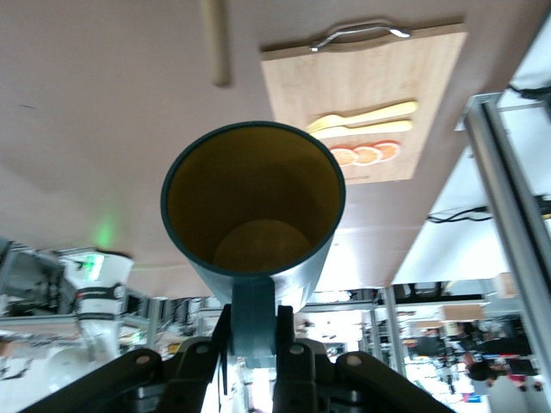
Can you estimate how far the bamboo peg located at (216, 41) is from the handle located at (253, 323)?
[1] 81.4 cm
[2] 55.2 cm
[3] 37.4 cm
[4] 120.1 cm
3
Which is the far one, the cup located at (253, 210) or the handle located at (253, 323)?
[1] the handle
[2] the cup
2
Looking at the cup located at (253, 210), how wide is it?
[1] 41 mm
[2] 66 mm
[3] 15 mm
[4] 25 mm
2
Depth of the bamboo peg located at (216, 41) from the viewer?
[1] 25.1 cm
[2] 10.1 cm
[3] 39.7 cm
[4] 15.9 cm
3
